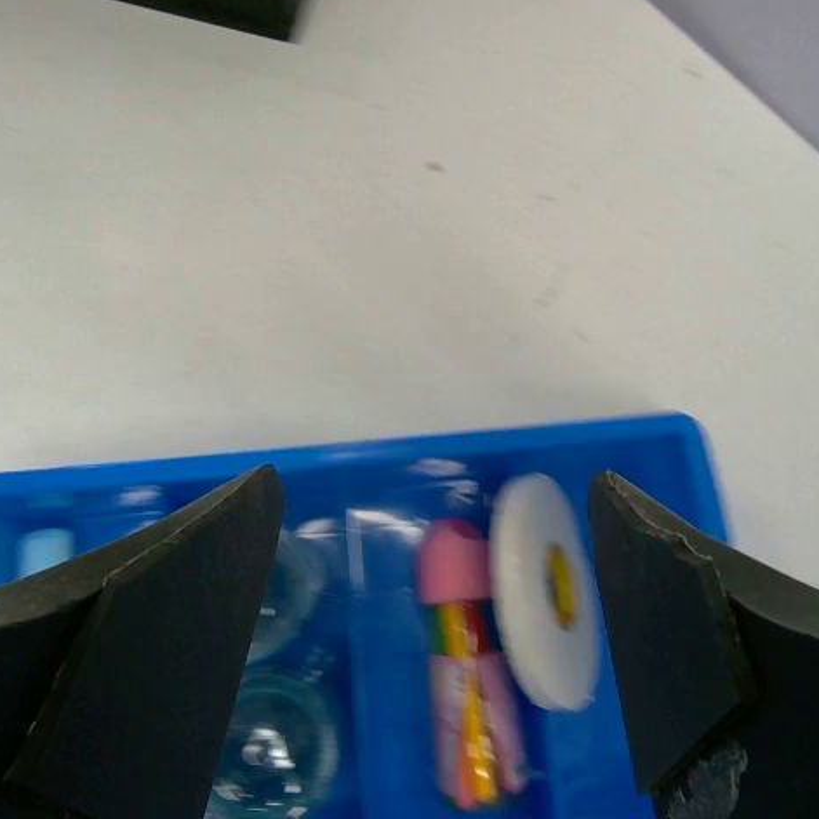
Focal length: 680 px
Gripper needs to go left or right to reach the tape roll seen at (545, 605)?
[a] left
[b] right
b
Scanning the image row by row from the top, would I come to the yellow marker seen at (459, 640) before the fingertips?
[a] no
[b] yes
a
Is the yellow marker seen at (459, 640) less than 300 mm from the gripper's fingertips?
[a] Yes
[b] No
a
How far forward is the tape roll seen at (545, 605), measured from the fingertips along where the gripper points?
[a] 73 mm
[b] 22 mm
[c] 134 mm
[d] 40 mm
d
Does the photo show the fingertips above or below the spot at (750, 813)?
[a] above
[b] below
a
